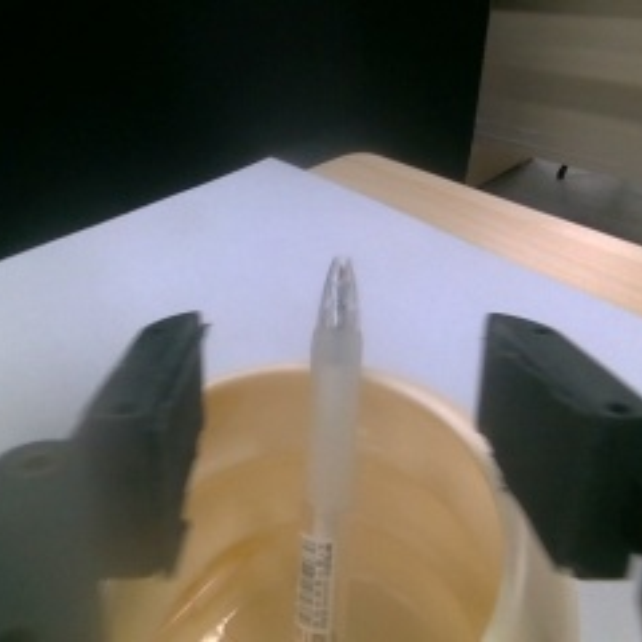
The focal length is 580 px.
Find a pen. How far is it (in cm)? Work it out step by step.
Location: (333, 402)
Opposite edges: (311, 448), (353, 451)
Size in the image = sqrt((353 - 311)^2 + (451 - 448)^2) = 42 px
Real size: about 1.0 cm
Distance from the camera = focal length * real size / size in the image = 580 * 1.0 / 42 = 13.8 cm
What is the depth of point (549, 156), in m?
1.490
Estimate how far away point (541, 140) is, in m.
1.489
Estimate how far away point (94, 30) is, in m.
0.746
